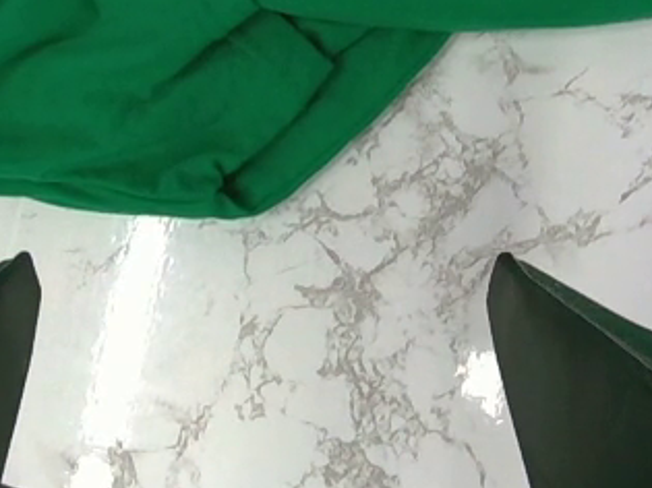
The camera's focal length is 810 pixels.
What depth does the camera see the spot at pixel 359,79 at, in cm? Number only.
31.9
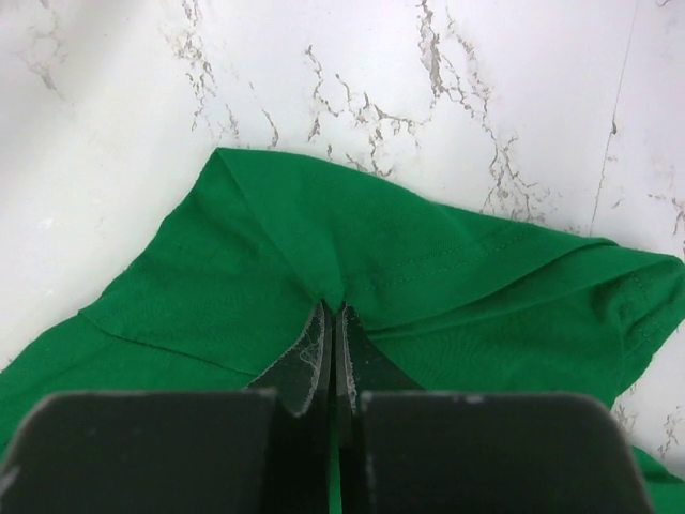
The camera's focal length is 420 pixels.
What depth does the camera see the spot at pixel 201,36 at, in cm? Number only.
16.7
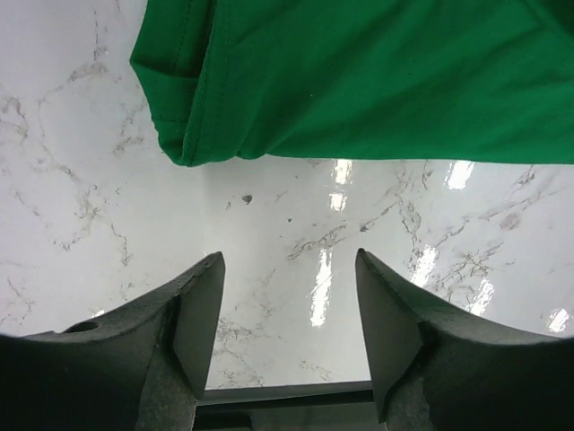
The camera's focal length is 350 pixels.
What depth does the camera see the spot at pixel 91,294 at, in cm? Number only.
21.4
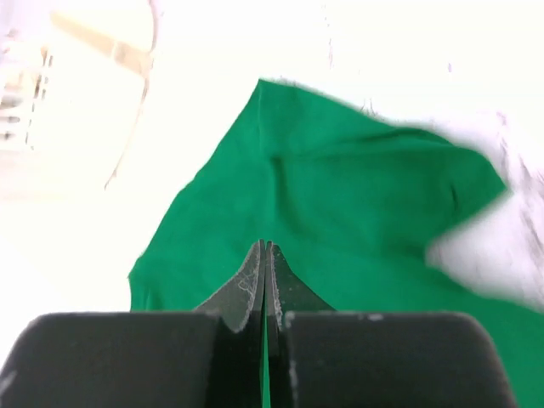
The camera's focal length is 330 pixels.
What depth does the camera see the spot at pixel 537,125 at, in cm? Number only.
17.4
